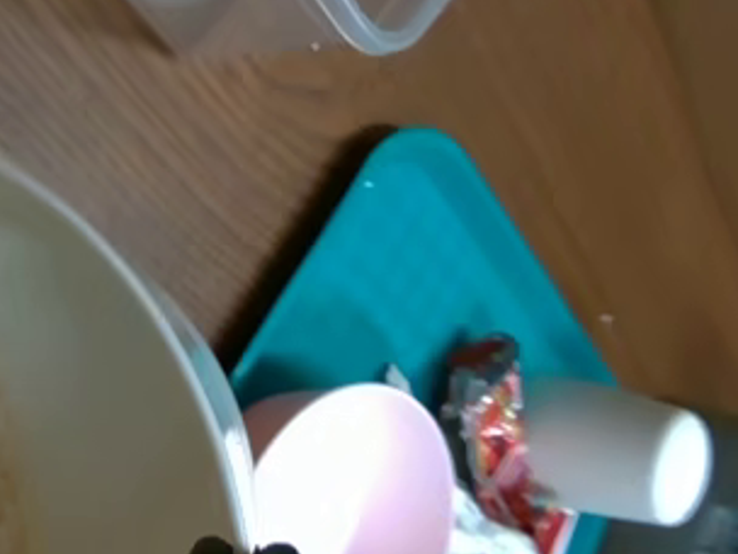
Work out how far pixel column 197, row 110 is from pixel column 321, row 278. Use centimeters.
9.0

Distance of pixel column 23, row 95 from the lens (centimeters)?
23.8

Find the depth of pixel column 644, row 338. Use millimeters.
566

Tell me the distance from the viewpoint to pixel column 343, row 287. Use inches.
13.7

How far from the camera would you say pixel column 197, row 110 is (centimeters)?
28.8

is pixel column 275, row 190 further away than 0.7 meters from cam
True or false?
False.

